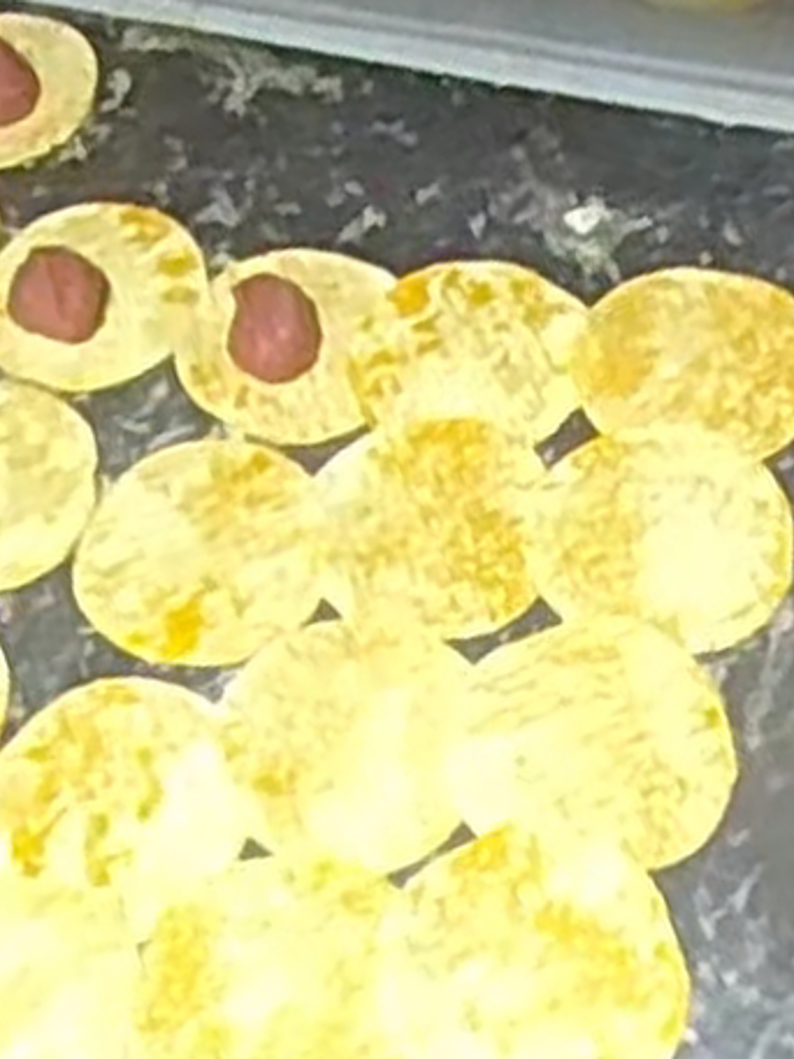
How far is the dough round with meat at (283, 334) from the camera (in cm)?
63.8
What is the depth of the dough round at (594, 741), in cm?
55.2
